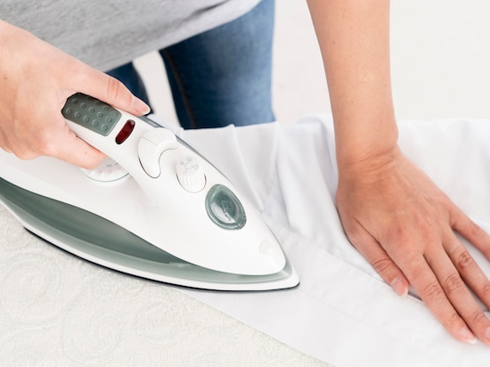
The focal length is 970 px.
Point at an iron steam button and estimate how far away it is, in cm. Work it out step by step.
Location: (155, 149)
Edge pixels: (145, 172), (164, 128)
Size in pixels = sqrt((164 - 145)^2 + (172 - 128)^2) = 48 px
Real size ≈ 3.6 cm
Depth = focal length * real size / size in pixels = 970 * 3.6 / 48 = 72.8 cm
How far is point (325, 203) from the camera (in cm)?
83.7
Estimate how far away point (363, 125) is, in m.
0.81
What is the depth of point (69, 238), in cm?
82.0
